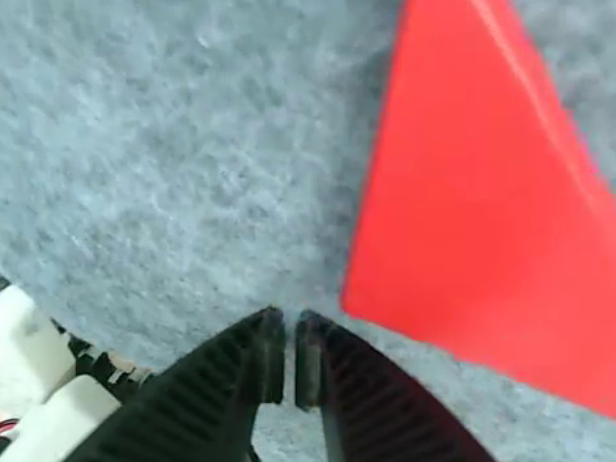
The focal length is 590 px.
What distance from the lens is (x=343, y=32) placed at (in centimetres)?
8.2

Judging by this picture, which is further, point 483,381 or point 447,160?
point 483,381

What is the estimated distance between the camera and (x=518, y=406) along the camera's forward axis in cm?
12.0

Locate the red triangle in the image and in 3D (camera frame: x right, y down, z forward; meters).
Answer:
(504,255), at (0.032, 0.004, 0.094)

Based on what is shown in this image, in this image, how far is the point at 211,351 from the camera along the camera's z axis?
0.348 ft

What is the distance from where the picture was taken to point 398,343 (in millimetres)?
122

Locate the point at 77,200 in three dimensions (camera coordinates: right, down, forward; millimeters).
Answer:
(-51, -7, 133)

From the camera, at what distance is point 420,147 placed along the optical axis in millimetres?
87

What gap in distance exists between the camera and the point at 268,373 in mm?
111

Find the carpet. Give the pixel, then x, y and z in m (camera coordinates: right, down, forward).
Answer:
(86,97), at (-0.042, -0.025, 0.112)

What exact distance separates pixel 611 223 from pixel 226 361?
0.066 meters

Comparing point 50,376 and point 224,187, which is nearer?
point 224,187

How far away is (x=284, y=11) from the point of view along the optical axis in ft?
0.275

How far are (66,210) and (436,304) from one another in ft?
0.282

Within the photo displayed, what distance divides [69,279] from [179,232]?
0.046 meters

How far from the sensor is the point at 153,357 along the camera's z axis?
16.4 cm

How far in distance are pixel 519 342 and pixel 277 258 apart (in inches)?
1.91

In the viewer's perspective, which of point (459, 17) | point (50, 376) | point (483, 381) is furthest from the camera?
point (50, 376)

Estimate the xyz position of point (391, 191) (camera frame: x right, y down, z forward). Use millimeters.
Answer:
(14, -6, 95)
